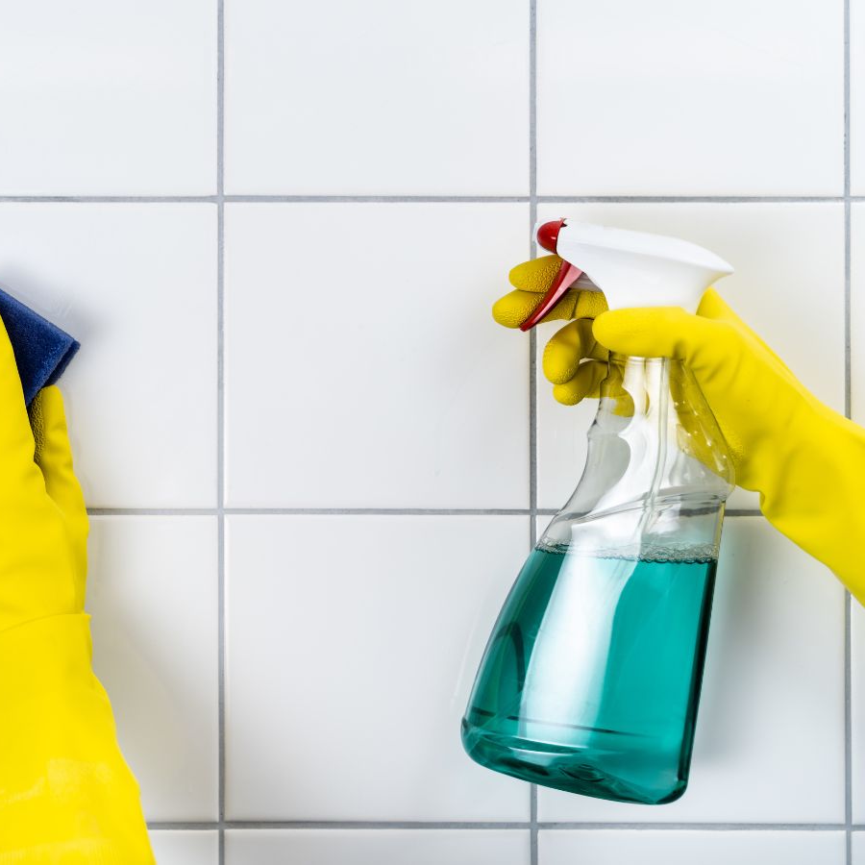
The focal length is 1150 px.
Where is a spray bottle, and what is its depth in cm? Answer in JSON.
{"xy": [616, 558], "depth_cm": 53.6}
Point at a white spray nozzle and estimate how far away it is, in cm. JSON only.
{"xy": [627, 266], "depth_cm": 53.0}
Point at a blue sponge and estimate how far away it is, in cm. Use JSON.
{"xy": [27, 345], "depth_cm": 58.8}
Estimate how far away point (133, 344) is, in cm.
61.5
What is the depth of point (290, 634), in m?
0.614
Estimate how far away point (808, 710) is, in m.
0.614
